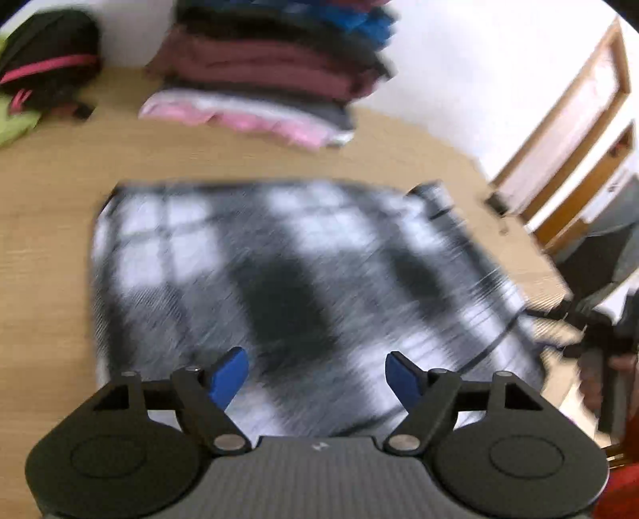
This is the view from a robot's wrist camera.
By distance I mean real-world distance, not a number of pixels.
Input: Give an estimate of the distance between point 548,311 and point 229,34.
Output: About 591 millimeters.
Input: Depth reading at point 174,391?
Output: Somewhere near 79 millimeters.
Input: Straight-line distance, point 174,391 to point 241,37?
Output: Just about 381 millimeters.
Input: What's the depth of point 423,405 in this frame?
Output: 72 millimeters.
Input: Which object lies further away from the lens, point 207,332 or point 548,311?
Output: Point 548,311, I'd say.
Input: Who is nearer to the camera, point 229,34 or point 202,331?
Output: Should be point 202,331.
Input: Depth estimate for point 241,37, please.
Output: It's about 271 millimeters away.
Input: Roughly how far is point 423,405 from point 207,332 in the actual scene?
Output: My estimate is 167 millimeters.
